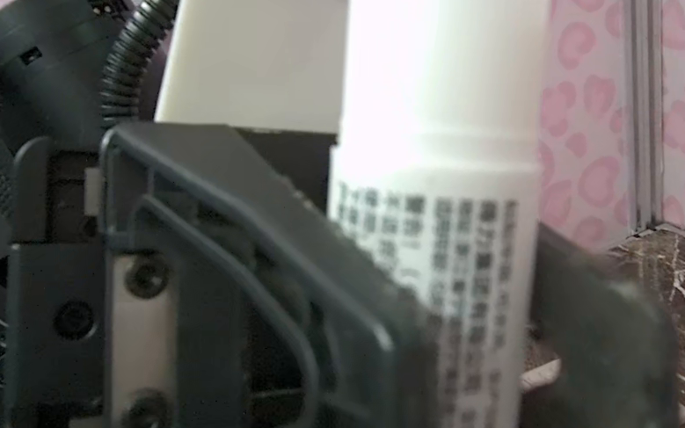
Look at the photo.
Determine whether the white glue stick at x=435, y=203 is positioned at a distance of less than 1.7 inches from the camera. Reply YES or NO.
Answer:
NO
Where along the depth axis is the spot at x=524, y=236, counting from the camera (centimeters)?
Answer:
6.5 centimeters
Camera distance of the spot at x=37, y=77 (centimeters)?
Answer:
17.9 centimeters
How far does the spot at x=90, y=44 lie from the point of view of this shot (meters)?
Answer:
0.183 meters
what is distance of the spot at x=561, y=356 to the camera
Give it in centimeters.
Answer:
6.8 centimeters
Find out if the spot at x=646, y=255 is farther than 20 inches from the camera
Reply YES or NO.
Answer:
YES
